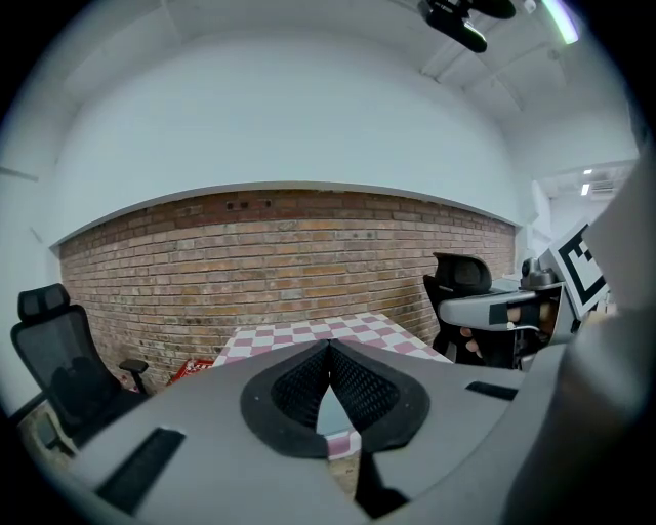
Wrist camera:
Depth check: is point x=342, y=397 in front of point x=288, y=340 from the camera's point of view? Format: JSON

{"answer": true}

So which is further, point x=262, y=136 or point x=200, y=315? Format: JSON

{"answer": "point x=200, y=315"}

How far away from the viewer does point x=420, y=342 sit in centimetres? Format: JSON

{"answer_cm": 52.6}

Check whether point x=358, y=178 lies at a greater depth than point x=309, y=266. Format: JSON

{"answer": false}

